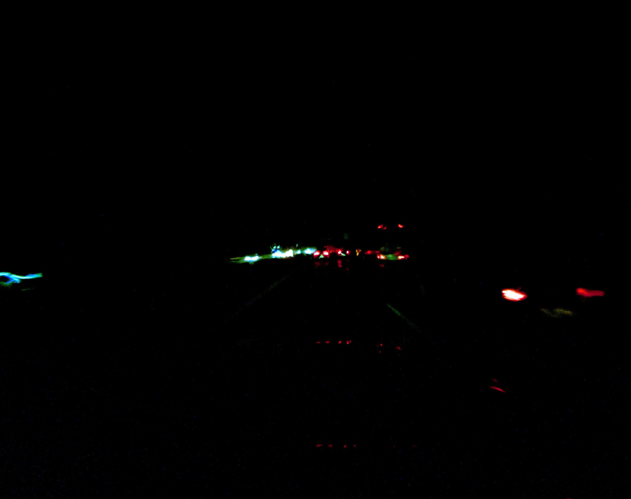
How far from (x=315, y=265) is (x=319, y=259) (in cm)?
93

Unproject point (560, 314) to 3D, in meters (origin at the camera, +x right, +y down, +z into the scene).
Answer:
(2.97, 0.81, 2.92)

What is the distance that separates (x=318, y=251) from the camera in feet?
98.4

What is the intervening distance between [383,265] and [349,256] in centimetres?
1477

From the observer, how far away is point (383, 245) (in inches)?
983

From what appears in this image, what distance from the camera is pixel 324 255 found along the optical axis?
97.9ft

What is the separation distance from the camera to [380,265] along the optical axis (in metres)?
25.0

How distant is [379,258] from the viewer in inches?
987

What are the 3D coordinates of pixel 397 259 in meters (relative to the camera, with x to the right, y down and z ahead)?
(8.24, 1.20, 25.00)

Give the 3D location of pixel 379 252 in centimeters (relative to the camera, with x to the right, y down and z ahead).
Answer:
(637, 44, 2519)

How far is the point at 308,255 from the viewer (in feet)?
98.1

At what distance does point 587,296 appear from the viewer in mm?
2860

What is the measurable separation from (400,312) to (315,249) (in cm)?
2468

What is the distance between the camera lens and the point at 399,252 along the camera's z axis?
24988 mm

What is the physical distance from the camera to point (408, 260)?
81.1ft
